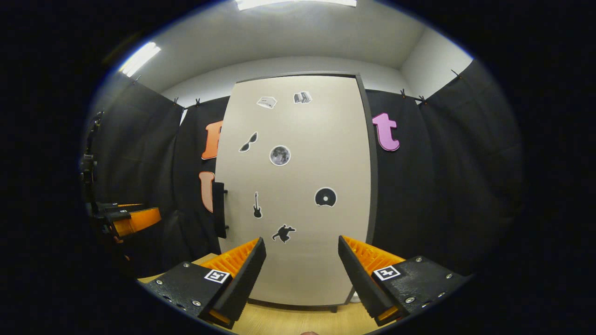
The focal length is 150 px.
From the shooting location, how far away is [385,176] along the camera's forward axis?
0.73 meters

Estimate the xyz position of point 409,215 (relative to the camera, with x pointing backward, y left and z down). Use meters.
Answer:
(-0.667, -0.657, 0.297)

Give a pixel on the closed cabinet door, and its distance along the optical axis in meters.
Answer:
[298,185], 0.378 meters

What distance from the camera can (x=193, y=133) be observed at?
2.686 ft

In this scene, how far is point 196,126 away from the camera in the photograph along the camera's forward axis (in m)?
0.83

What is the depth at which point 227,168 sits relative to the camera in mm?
395

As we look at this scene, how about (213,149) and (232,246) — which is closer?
(232,246)

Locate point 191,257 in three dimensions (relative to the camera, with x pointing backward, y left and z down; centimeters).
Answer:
(-66.7, 76.3, 69.0)

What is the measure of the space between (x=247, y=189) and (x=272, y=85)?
1.265 ft

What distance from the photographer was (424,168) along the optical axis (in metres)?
0.71

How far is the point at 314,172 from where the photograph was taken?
0.38 m

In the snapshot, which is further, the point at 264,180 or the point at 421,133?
the point at 421,133

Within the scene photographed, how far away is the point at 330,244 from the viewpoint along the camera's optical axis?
1.115 feet

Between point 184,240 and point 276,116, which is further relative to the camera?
point 184,240

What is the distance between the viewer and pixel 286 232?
0.36 m

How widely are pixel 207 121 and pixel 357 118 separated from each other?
97.5cm

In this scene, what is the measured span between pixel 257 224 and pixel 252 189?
115 mm

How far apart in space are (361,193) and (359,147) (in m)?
0.14
